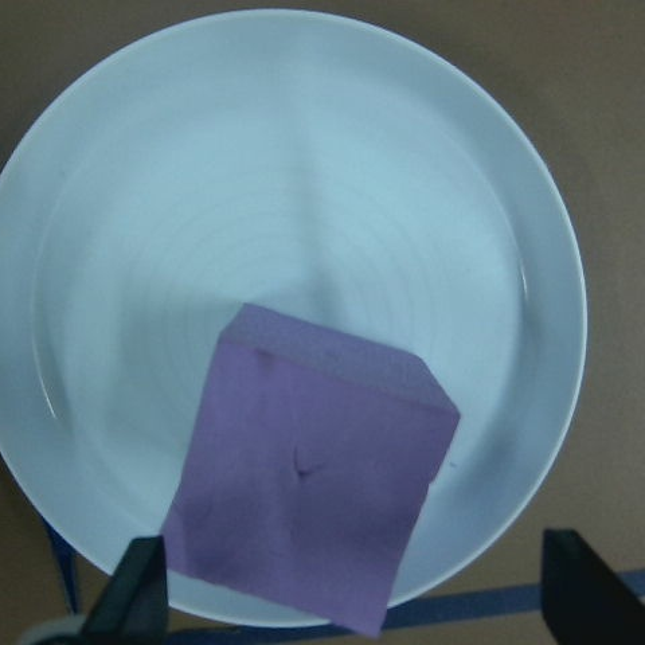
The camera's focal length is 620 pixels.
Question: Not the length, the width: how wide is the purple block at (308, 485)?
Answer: The width across the purple block at (308, 485) works out to 6.0 cm.

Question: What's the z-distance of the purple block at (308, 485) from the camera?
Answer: By my estimate, the purple block at (308, 485) is 15.5 cm from the camera.

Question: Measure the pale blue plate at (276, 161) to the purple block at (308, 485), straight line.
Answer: From the pale blue plate at (276, 161) to the purple block at (308, 485) it is 10.5 cm.

